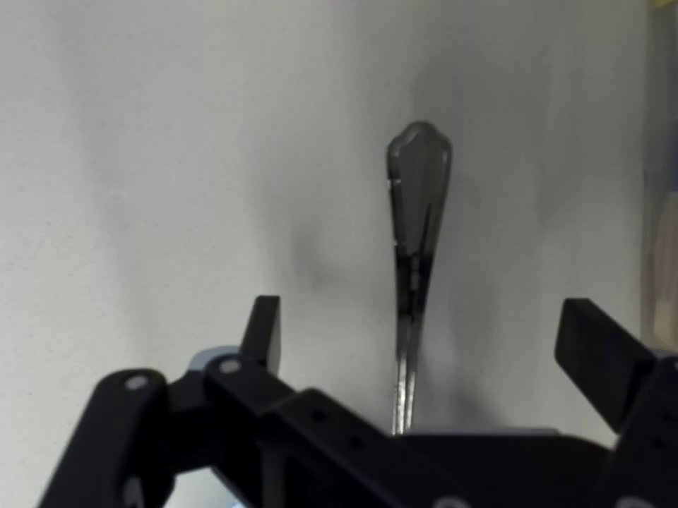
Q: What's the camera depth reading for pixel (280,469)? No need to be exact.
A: From the lens, pixel (280,469) is about 95 millimeters away.
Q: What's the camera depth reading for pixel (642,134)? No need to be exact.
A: From the lens, pixel (642,134) is about 226 millimeters away.
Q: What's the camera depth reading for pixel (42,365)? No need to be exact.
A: From the lens, pixel (42,365) is about 176 millimeters away.
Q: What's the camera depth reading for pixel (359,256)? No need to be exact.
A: From the lens, pixel (359,256) is about 200 millimeters away.
